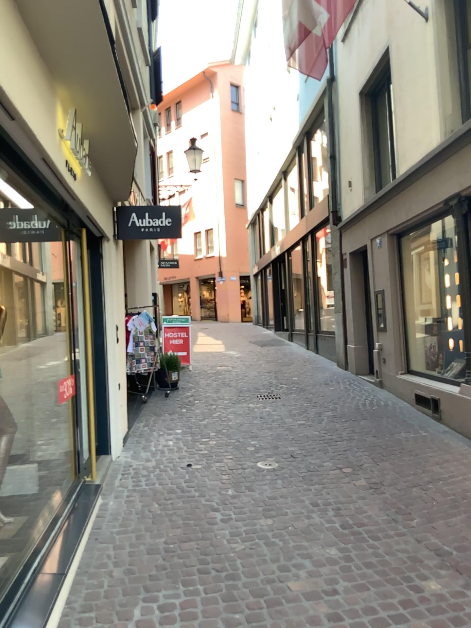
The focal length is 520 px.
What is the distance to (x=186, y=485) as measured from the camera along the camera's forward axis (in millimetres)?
4492

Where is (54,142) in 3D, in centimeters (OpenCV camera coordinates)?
(-101, -94, 290)

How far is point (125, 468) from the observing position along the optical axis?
4.91 meters

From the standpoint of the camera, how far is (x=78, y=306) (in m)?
4.47

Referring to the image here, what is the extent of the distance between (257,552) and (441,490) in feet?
6.05

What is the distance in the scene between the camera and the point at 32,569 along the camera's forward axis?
8.99 feet

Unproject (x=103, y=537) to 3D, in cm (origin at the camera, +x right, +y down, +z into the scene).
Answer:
(-91, 153, 356)

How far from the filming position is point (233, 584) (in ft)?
9.83

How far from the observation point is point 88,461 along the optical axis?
4402 mm

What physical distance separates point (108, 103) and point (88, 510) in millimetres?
2900

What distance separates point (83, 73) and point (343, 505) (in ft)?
11.5

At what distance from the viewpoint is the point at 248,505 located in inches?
161

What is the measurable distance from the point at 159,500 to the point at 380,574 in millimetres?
1824

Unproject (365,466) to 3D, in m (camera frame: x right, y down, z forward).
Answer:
(1.23, 1.47, 4.97)

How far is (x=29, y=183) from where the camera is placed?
3287 millimetres

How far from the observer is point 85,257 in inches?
182

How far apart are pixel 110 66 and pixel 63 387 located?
85.8 inches
